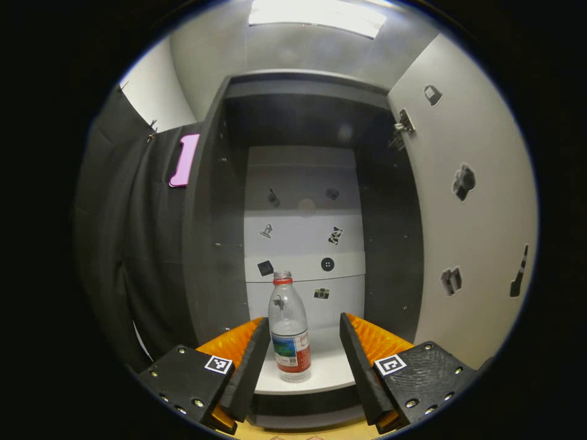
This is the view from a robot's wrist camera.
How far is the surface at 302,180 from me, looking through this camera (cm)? Around 56.7 centimetres.
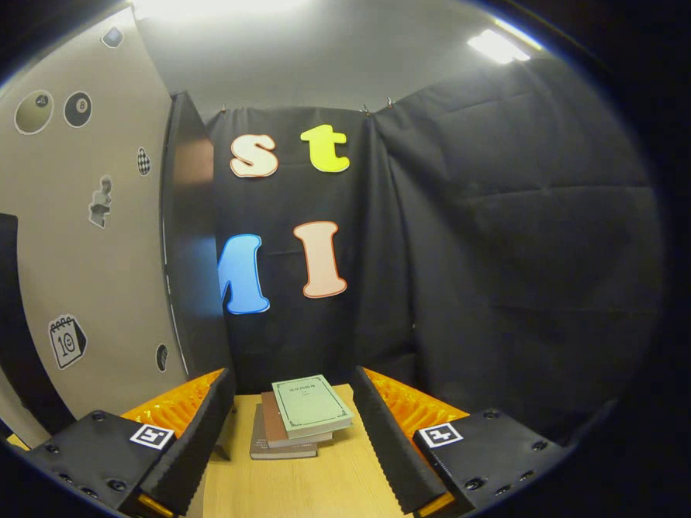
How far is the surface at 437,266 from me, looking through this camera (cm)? Around 80.8 centimetres.
